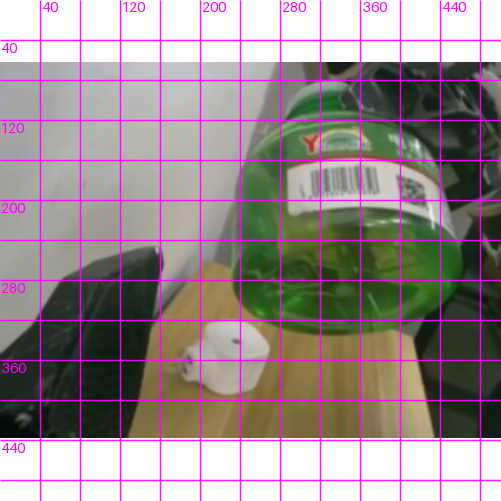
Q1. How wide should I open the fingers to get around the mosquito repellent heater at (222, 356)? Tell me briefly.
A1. roughly 6.5 cm

